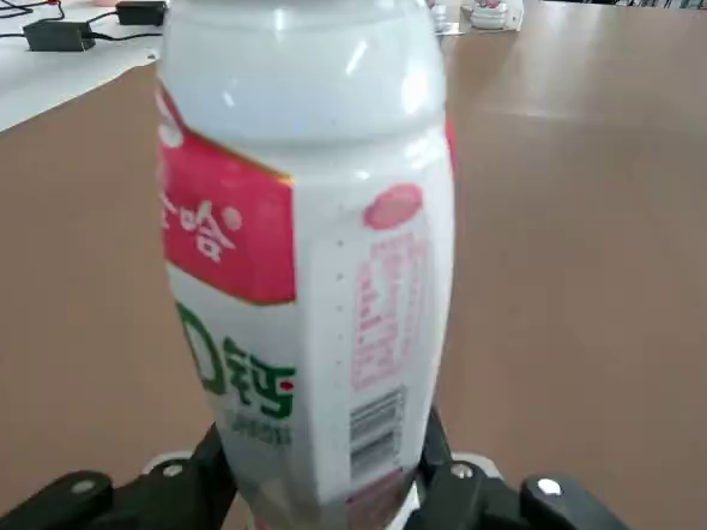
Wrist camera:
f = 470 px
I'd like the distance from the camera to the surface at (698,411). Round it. It's about 21 cm away.
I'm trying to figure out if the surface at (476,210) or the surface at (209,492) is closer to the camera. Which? The surface at (209,492) sits closer.
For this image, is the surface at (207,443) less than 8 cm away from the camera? nope
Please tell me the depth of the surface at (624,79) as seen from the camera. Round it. It's about 61 cm away.
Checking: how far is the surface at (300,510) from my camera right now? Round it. Around 11 cm.
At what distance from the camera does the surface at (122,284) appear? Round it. Somewhere near 28 cm.
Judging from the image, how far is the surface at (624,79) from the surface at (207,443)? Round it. Just about 69 cm.
